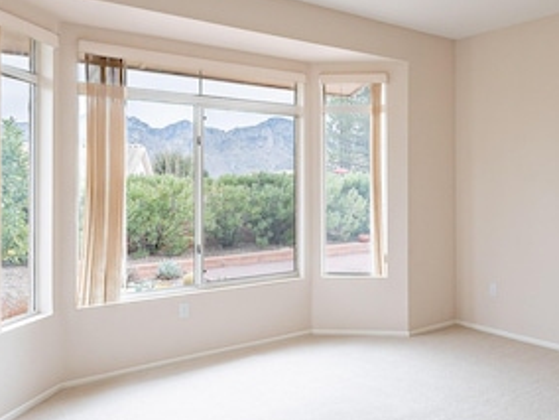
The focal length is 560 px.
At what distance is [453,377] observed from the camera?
12.8 feet

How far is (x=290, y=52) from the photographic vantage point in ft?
15.4

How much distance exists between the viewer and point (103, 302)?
435 cm

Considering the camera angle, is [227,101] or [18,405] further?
[227,101]

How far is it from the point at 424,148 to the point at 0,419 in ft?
12.0

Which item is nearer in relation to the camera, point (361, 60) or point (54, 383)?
point (54, 383)

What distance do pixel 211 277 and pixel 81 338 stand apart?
3.45 feet

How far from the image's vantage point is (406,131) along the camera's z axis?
16.3ft

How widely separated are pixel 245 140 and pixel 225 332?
160 centimetres

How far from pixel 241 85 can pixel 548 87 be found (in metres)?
2.60

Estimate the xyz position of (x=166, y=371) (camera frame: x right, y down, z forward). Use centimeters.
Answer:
(-77, 115, 437)

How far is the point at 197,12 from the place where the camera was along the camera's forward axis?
3.92 meters

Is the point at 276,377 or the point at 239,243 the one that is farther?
the point at 239,243

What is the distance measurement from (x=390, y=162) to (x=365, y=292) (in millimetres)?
1204

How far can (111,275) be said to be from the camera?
4367 millimetres

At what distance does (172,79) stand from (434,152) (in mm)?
2385

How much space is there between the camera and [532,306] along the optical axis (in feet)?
15.0

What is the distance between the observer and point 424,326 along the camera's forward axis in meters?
5.11

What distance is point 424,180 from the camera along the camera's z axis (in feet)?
16.6

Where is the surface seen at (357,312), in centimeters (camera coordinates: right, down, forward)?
(73, 92, 512)

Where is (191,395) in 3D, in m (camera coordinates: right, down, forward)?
(-0.52, 1.17, 3.86)
